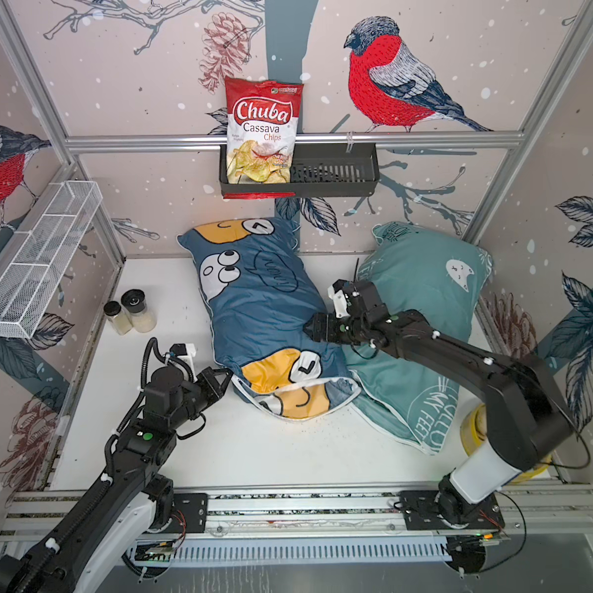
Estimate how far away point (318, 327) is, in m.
0.81
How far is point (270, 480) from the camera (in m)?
0.81
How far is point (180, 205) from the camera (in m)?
1.13
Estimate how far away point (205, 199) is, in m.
1.12
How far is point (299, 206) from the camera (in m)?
1.16
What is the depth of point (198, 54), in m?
0.82
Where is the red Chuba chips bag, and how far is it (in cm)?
(264, 117), 84.2 cm
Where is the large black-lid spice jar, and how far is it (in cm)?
(133, 300), 97.1 cm
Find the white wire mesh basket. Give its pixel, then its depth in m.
(38, 254), 0.806 m
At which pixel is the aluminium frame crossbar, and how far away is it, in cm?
(492, 142), 95.3 cm
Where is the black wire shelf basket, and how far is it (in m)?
(303, 170), 1.078 m
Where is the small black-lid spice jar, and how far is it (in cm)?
(112, 309), 97.5 cm
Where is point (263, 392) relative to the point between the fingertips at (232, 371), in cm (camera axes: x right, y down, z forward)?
6.9, 5.2, 1.7
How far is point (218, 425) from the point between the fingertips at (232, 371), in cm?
16.4
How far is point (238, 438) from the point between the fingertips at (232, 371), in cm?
17.3
